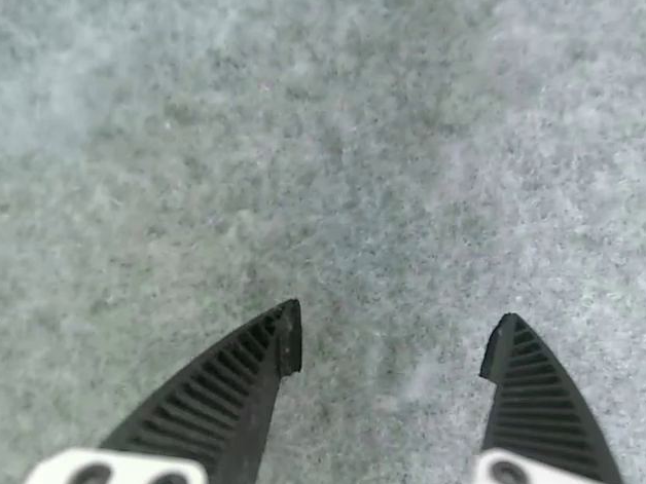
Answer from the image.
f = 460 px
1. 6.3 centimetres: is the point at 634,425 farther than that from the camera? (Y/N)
Y
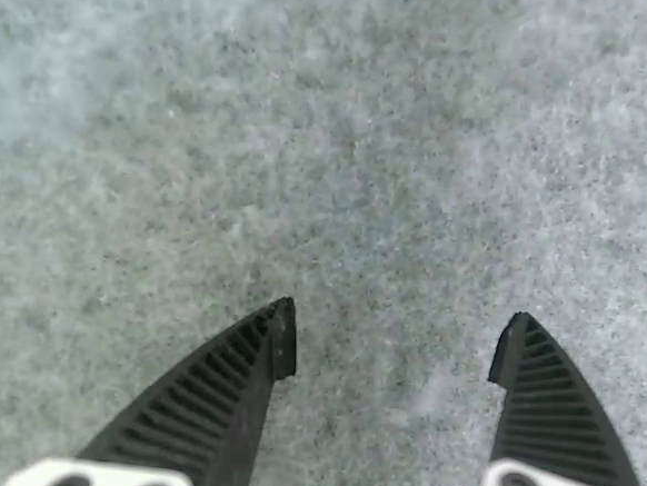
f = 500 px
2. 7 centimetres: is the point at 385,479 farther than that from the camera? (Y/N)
Y
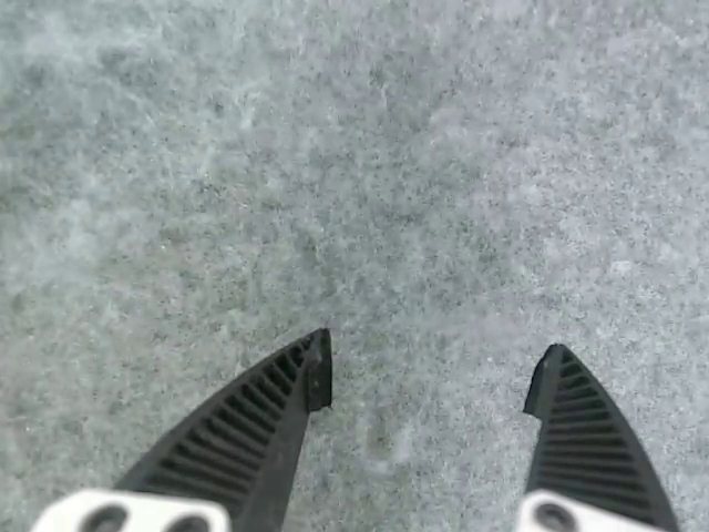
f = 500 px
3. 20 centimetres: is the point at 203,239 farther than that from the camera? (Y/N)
N
